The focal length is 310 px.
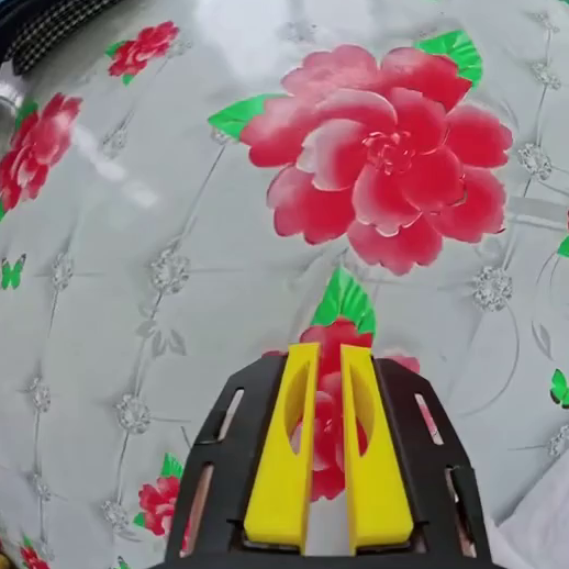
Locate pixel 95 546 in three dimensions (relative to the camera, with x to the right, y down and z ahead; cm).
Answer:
(-28.3, 33.0, 28.1)

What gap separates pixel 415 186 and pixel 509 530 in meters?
0.356

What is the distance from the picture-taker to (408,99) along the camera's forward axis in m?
0.269

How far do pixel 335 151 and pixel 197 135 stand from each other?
0.141 meters

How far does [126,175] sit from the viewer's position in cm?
31.3

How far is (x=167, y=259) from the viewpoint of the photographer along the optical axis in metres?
0.291

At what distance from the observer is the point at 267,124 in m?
0.289

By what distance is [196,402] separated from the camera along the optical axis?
272mm

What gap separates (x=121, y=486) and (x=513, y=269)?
0.472 meters

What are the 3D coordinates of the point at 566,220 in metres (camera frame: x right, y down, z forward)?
(0.277, -0.082, 0.229)

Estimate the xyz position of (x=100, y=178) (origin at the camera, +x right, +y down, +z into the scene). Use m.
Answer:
(-0.211, -0.127, 0.321)

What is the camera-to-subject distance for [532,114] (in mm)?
246

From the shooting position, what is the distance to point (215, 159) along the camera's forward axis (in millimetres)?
294

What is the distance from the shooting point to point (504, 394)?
0.221 m

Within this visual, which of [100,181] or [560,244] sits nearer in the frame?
[560,244]

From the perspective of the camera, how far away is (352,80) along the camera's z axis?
0.922 feet

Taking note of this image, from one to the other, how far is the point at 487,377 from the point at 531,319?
72 millimetres

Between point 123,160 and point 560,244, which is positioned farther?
point 123,160

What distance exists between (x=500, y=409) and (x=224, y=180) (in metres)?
0.335

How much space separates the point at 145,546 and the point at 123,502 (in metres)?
0.064
